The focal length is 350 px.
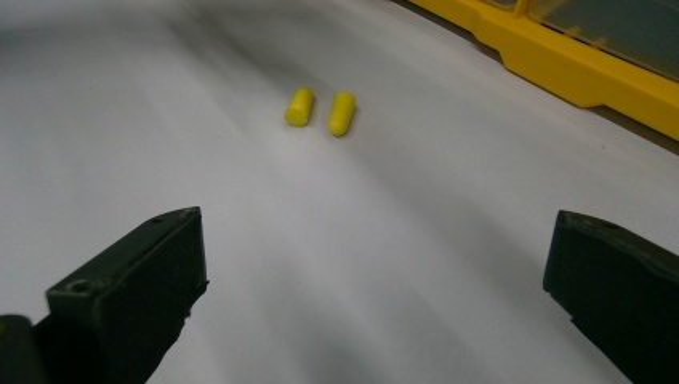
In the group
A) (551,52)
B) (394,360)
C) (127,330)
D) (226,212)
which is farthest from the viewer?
(551,52)

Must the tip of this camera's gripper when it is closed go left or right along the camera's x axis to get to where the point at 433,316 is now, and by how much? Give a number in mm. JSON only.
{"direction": "right", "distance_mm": 27}

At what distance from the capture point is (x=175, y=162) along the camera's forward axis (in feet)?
0.61

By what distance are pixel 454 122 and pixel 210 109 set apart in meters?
0.14

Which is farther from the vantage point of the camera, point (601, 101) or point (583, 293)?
point (601, 101)

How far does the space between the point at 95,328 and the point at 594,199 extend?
0.18m

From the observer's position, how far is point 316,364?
0.406 feet

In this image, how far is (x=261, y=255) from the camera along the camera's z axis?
15.0cm

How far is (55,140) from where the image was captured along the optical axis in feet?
0.66

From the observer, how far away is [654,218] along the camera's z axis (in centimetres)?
14.8

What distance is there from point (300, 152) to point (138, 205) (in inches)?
3.29

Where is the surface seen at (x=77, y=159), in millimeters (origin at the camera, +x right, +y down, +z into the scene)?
(-145, -18, 191)

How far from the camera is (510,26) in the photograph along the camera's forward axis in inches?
7.81

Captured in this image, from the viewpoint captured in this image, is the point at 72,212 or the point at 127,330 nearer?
the point at 127,330

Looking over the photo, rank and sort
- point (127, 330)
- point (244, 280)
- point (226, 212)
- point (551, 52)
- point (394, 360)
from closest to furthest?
point (127, 330) → point (394, 360) → point (244, 280) → point (226, 212) → point (551, 52)

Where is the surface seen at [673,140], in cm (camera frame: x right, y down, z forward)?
(16.7, -2.6, 17.3)

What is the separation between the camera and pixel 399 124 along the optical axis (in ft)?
0.63

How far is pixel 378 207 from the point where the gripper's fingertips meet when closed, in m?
0.05

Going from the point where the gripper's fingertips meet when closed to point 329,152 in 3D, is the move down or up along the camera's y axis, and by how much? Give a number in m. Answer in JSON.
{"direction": "up", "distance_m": 0.027}

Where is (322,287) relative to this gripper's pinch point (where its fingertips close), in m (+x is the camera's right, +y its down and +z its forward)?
(-0.015, 0.032, 0.028)

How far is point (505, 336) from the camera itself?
12.5 cm

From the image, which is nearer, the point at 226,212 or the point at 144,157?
the point at 226,212

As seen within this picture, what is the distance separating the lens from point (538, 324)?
0.13 m

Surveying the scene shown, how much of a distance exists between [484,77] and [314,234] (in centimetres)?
14.3

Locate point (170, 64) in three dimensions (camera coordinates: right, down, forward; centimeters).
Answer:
(-11.5, -8.7, 23.7)

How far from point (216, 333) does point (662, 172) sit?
0.21 meters

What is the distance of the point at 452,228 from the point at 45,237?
0.19 metres
